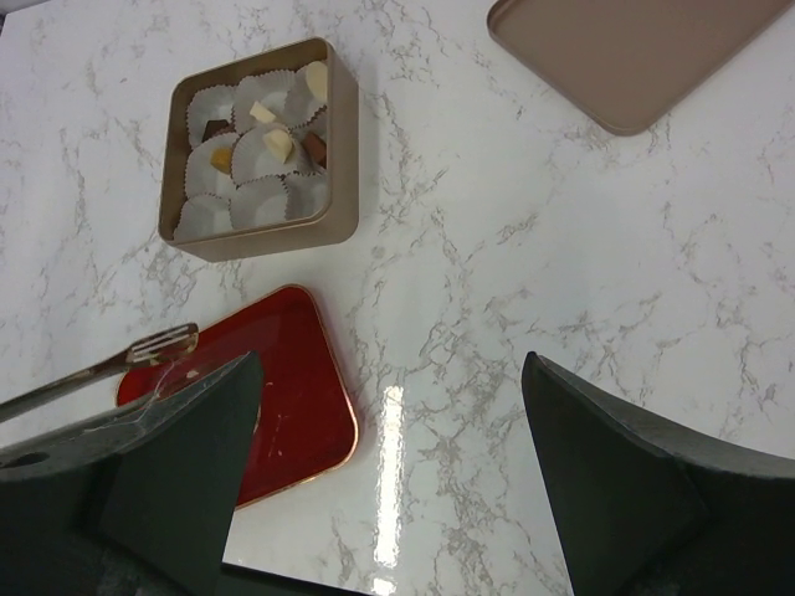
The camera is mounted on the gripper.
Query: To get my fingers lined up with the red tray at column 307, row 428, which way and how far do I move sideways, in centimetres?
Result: Left: 7.4cm
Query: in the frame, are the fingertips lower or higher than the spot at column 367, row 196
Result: Lower
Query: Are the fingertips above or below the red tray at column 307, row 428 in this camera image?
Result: Above
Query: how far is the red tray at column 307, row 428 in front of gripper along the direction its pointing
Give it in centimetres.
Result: Roughly 10.8cm
